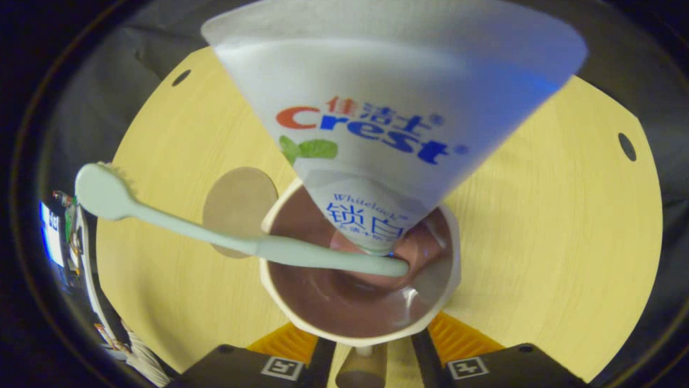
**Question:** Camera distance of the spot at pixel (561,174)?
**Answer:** 15.9 cm

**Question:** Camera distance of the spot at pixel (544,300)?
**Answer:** 12.7 cm

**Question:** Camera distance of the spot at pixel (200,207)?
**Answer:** 22.5 cm

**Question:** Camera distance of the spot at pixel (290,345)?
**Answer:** 8.3 cm

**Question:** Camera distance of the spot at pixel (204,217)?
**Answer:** 21.9 cm

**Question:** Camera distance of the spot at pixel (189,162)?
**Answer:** 25.2 cm

